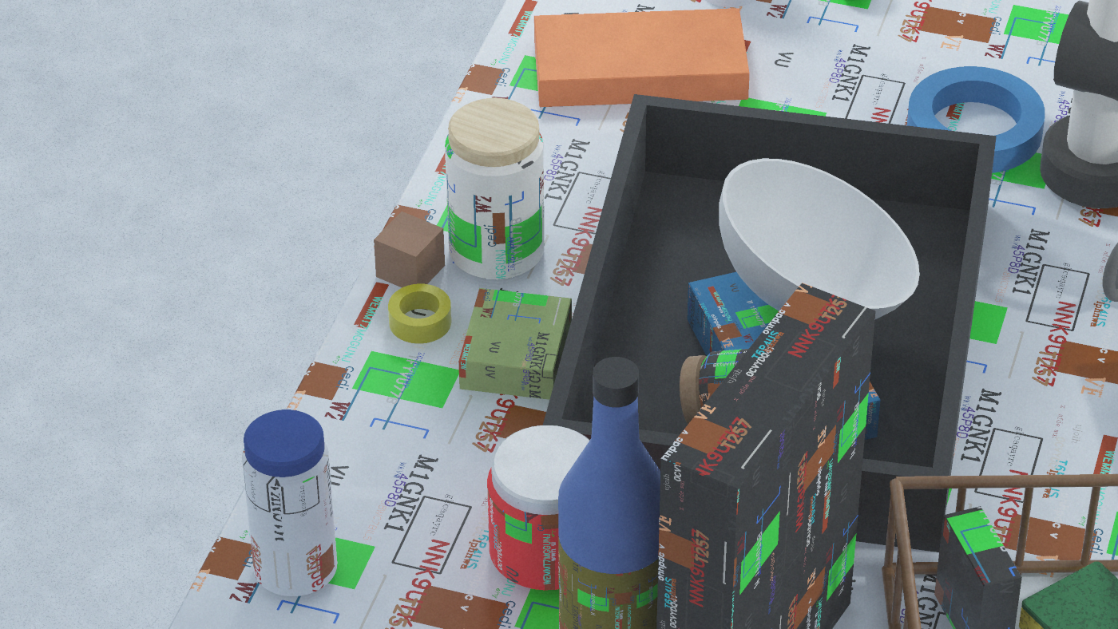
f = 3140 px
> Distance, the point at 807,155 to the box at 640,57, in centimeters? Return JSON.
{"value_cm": 20}
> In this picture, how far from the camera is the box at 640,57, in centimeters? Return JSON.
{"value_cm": 272}
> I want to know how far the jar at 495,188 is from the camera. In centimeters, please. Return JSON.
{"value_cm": 248}
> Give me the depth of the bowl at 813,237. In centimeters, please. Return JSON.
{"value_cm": 250}
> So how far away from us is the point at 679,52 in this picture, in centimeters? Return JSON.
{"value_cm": 272}
